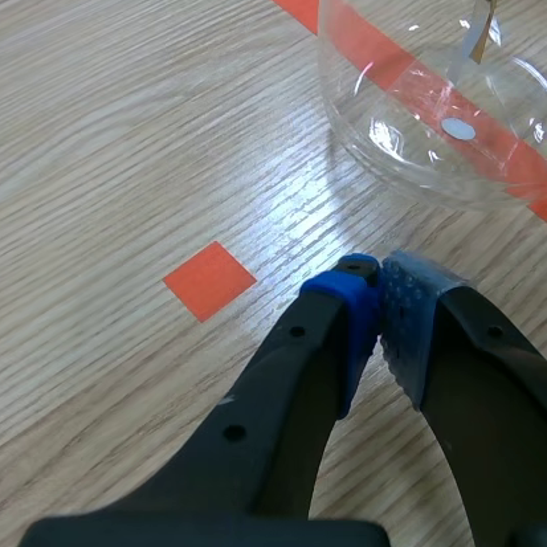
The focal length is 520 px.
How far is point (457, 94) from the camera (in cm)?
18.9
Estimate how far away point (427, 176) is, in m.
0.170
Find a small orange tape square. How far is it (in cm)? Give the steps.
Position in the image: (212, 278)
Edges: (182, 301), (235, 259)
Span in pixels = √((235 − 182)² + (301 − 259)²) = 68 px
Physical span ≈ 2.0 cm
Depth = focal length × physical span ÷ span in pixels = 520 × 2.0 ÷ 68 = 15.3 cm
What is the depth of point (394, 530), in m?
0.121
